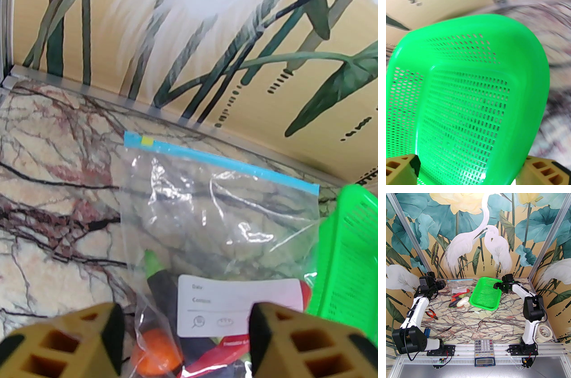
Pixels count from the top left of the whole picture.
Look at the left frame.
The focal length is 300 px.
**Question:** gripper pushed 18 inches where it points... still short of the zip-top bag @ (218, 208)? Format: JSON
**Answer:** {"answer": false}

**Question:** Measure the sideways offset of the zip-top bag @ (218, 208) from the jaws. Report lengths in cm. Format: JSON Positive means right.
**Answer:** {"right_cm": 6.3}

